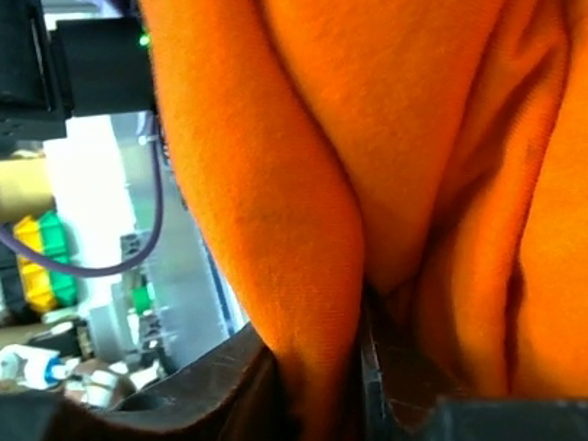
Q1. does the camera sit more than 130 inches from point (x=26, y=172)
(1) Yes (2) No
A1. (2)

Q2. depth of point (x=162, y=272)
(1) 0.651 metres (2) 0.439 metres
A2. (1)

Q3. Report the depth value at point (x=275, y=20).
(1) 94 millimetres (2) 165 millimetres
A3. (1)

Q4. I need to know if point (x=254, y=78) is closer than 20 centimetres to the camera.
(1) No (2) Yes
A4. (2)

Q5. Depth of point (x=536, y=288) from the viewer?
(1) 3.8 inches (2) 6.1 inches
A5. (1)

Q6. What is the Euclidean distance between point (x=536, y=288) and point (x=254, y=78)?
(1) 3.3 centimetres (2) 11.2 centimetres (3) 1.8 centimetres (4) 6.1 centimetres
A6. (4)

